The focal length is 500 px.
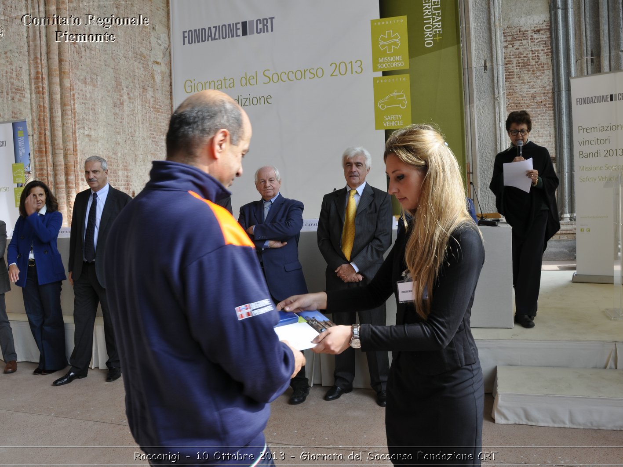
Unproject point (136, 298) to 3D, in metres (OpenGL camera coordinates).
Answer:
(-0.37, -0.14, -1.06)

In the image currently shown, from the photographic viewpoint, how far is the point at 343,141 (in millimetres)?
5227

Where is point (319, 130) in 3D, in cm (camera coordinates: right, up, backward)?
(8, 109, -529)

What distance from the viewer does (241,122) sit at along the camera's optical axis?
3.86 feet

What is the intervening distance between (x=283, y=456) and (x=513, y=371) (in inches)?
69.1

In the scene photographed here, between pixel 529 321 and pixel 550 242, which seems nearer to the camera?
pixel 529 321

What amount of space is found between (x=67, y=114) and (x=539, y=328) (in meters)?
7.54

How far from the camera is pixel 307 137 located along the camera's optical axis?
17.5 feet

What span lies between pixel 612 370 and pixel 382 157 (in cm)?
275

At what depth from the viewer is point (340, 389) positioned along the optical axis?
394 centimetres

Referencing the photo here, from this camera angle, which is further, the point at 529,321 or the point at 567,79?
the point at 567,79

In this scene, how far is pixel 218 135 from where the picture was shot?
1.15 m

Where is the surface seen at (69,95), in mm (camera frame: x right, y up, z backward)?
(-3880, 2216, -8048)

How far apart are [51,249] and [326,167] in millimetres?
2855

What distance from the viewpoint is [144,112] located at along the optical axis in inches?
436

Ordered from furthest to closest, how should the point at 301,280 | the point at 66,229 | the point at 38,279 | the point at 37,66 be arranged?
the point at 37,66 > the point at 66,229 > the point at 38,279 > the point at 301,280

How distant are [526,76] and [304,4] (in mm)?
8922

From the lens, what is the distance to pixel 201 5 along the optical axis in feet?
18.4

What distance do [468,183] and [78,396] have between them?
4.53 metres

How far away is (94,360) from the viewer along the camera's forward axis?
16.3ft

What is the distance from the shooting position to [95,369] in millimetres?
4972

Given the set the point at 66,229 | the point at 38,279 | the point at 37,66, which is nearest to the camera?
the point at 38,279

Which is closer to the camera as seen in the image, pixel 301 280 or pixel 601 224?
pixel 301 280
